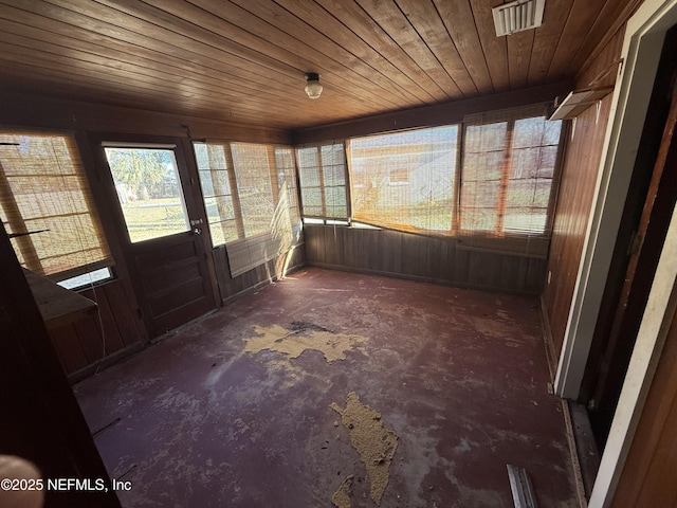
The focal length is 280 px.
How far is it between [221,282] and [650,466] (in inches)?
147

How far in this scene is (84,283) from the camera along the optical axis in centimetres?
242

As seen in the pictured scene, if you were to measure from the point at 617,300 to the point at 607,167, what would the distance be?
744 millimetres

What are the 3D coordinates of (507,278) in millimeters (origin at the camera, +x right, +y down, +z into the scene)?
(2041, 301, 3379)

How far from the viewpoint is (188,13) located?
3.99 feet

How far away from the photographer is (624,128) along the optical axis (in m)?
1.34

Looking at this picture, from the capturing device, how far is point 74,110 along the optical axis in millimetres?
2266

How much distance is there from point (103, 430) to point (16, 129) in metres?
2.21

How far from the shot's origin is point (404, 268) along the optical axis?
13.4 feet

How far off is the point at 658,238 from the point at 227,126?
3.89m

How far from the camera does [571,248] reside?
6.61 ft

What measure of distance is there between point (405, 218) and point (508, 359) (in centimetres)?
212

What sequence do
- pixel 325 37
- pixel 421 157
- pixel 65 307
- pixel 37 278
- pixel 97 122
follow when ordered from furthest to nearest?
pixel 421 157 > pixel 97 122 > pixel 325 37 > pixel 37 278 > pixel 65 307

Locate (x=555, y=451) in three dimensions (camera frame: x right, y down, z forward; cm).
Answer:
(123, 111, 158)

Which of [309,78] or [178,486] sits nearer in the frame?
[178,486]

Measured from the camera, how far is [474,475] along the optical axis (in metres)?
1.49

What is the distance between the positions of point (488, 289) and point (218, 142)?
3.78 m

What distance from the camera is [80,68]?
1.69 m

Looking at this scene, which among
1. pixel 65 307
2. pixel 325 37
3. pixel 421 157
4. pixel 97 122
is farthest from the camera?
pixel 421 157

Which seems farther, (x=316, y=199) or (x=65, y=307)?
(x=316, y=199)

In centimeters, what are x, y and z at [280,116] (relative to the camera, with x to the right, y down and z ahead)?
(-71, -168, 342)

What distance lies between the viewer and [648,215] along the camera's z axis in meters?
1.36

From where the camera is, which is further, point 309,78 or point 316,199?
point 316,199
